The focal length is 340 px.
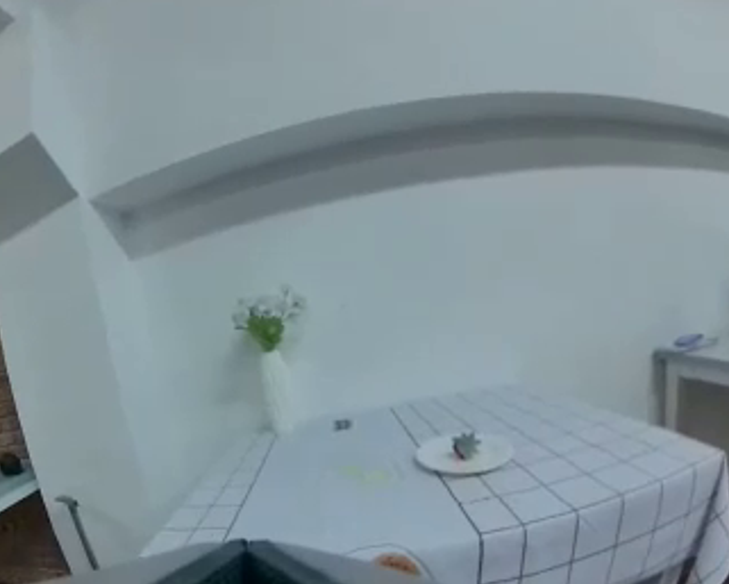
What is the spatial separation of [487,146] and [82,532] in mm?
1507

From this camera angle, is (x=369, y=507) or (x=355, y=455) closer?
(x=369, y=507)

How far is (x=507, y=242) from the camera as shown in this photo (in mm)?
958

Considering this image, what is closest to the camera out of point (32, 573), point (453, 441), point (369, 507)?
point (369, 507)

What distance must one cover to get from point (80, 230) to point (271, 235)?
490mm

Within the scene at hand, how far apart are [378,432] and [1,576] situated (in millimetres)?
1803

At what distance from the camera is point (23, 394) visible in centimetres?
59.2

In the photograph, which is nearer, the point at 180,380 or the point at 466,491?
the point at 466,491

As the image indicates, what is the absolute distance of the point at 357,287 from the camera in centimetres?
90.3

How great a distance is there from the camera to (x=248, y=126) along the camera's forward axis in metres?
0.753

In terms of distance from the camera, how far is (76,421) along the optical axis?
607 mm

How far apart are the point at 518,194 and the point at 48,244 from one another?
4.097ft

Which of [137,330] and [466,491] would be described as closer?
[466,491]

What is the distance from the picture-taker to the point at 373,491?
44.0 cm

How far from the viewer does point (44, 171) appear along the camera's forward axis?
0.593m

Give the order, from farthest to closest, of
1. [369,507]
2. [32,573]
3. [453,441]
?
[32,573] > [453,441] > [369,507]

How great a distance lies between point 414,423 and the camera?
0.724 meters

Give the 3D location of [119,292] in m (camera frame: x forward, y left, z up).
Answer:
(0.741, 0.622, 0.026)

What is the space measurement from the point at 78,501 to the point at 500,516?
0.990 metres

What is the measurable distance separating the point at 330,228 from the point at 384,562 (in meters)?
0.763

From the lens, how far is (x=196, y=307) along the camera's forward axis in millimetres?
850

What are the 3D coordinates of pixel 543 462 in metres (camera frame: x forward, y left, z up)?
(0.458, -0.271, -0.226)

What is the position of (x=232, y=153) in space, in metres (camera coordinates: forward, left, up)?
(0.785, 0.297, 0.348)
